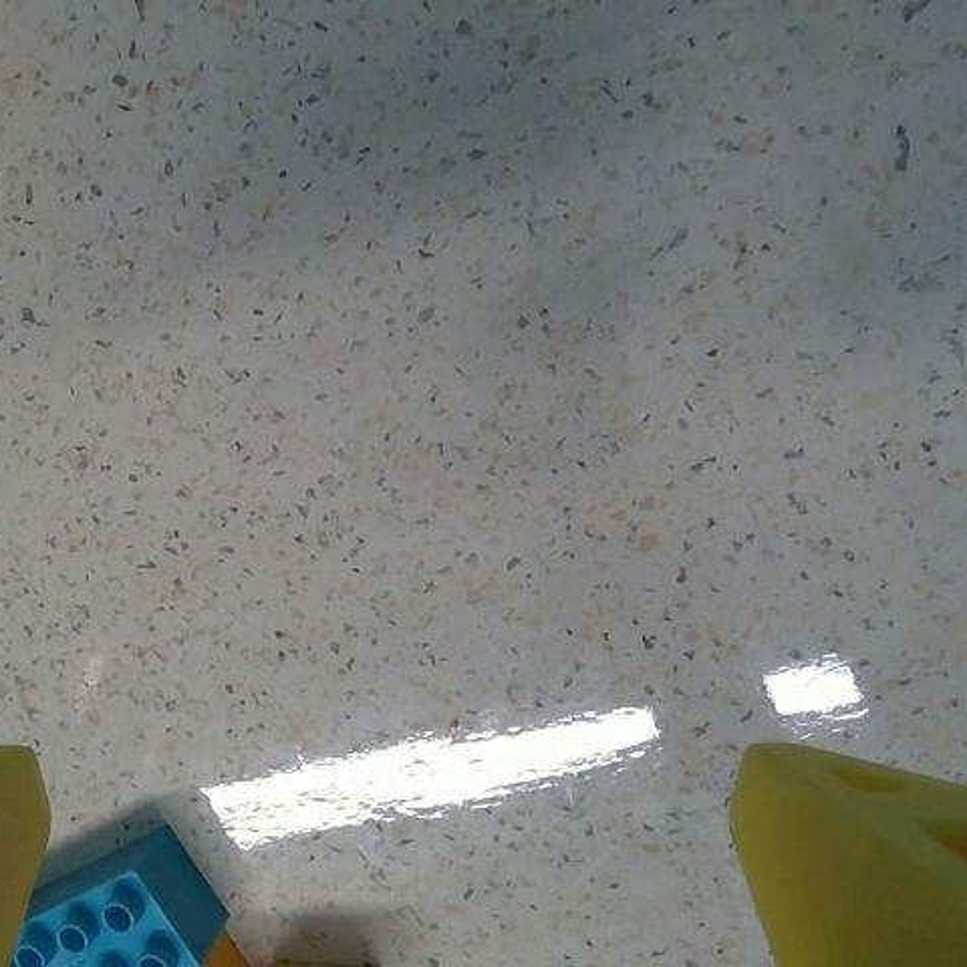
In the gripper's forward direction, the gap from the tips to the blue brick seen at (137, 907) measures 62 mm.
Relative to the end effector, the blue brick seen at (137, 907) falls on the left.
